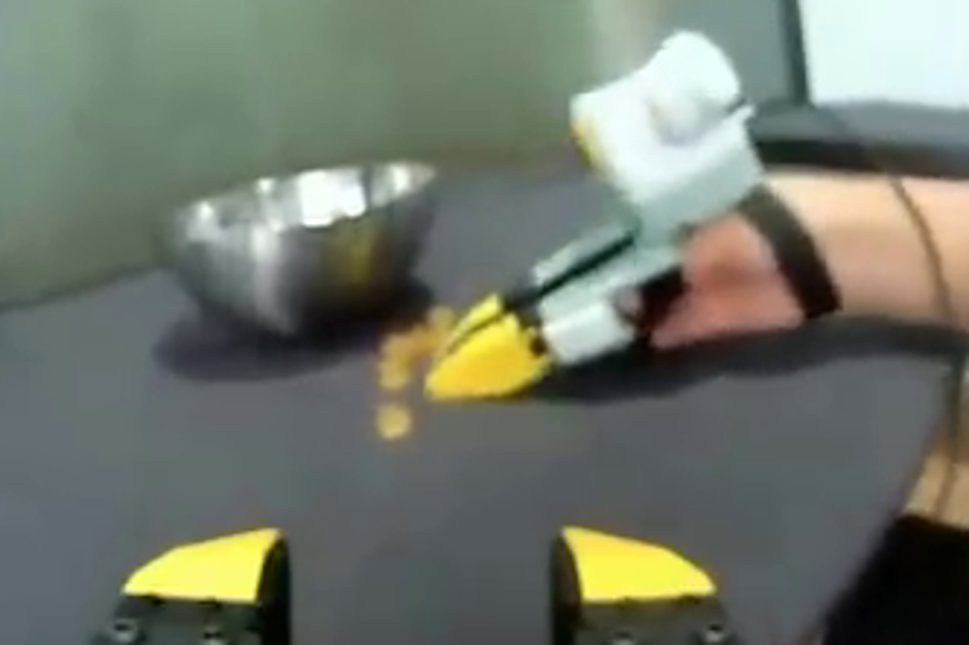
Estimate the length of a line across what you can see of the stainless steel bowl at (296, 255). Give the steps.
True span ~ 15.1 cm
Opposite edges: (180, 275), (425, 232)
Span in pixels = sqrt((425 - 180)**2 + (275 - 232)**2) = 249 px
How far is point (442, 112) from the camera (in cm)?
87.0
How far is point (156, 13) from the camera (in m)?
0.650
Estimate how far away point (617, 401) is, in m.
0.270
